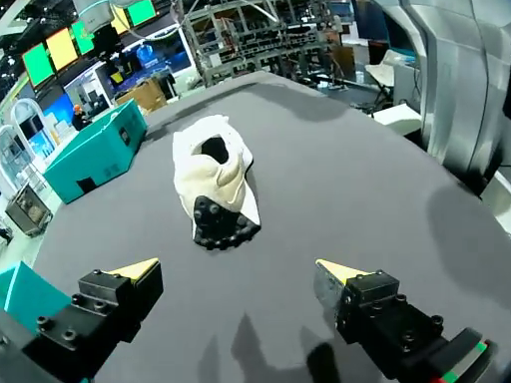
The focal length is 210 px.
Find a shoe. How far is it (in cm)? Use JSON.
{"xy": [202, 163], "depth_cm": 20.6}
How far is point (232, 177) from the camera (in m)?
0.234
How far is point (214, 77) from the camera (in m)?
2.441
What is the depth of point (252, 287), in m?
0.214
